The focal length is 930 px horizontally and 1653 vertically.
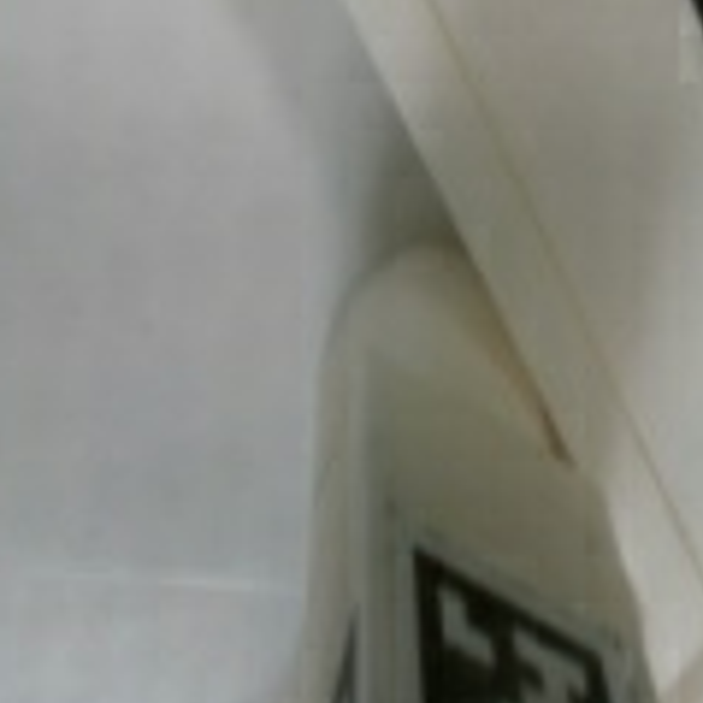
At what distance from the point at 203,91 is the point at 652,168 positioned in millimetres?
58

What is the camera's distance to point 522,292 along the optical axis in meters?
0.10

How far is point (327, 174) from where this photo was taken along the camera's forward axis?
0.415 feet

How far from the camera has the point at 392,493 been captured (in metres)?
0.09

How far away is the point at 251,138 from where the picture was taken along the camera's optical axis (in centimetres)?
12.6

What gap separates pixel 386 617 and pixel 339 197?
0.176 ft

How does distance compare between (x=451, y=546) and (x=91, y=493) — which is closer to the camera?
(x=451, y=546)

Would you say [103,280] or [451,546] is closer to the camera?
[451,546]

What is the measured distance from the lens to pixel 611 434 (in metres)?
0.11

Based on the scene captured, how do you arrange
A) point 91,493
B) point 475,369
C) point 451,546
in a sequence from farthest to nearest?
point 91,493 → point 475,369 → point 451,546

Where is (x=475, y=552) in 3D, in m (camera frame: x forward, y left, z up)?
(0.091, -0.012, -0.011)

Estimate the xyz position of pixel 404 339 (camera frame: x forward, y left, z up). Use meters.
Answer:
(0.116, -0.007, 0.001)

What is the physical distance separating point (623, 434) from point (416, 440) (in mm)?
26

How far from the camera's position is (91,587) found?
141 mm

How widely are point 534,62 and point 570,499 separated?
0.092 ft

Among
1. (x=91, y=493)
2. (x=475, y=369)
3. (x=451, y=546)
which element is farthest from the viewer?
(x=91, y=493)

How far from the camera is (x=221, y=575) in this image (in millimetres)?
141

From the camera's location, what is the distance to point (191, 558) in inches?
5.51

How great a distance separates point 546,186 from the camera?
0.328ft

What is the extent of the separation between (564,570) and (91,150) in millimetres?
70

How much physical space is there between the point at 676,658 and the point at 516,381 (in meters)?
0.03

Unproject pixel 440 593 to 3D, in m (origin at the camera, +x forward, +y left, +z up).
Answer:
(0.085, -0.008, -0.013)
